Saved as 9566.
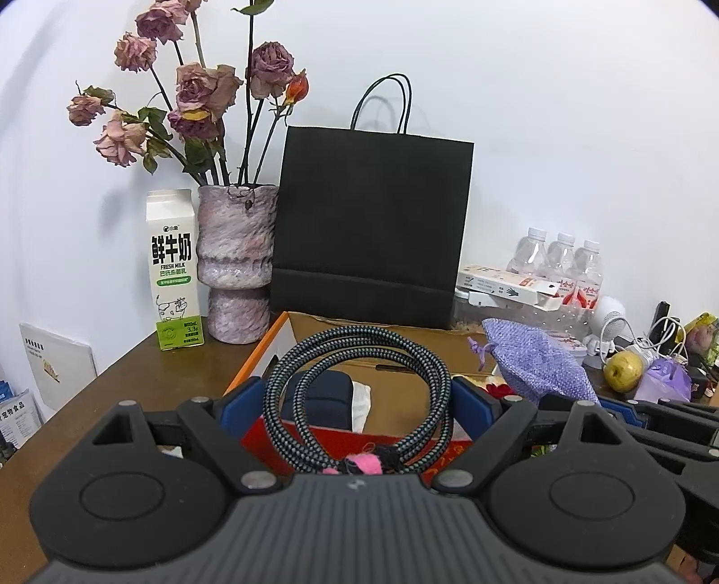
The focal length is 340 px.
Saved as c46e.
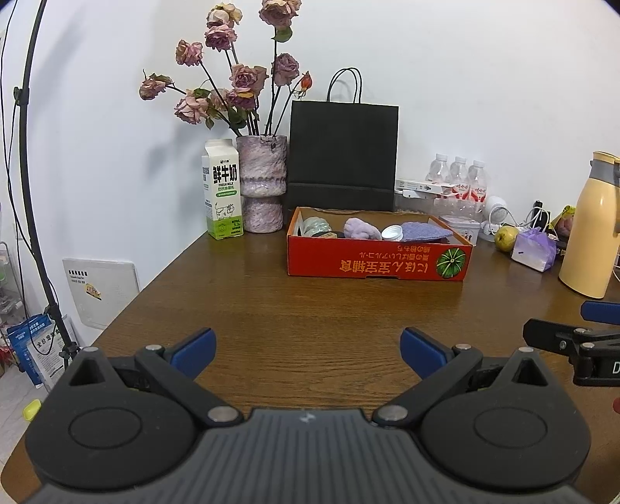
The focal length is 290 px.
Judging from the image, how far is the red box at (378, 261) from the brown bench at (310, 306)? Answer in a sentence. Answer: Measured in 3D, the distance from the red box at (378, 261) to the brown bench at (310, 306) is 14.3 cm.
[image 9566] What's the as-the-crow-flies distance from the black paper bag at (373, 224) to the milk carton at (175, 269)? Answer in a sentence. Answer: Taking depth into account, the black paper bag at (373, 224) and the milk carton at (175, 269) are 28.0 cm apart.
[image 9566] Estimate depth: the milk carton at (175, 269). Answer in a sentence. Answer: The milk carton at (175, 269) lies at roughly 41.9 cm from the camera.
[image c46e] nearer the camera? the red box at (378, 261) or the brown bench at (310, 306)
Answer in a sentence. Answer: Looking at the red box at (378, 261) and the brown bench at (310, 306), the camera sits closer to the brown bench.
